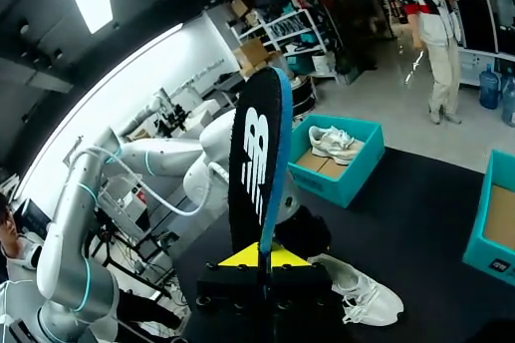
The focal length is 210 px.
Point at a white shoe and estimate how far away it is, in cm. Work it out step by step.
Pixel: (333, 143)
Edges: (327, 156), (338, 129)
Apparent size = √((338 − 327)² + (156 − 129)²) = 29 px
Actual size ≈ 11.9 cm
Distance = focal length × actual size / apparent size = 210 × 11.9 / 29 = 86.2 cm
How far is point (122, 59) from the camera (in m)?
3.200
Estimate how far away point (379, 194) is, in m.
0.623
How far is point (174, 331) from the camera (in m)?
1.325
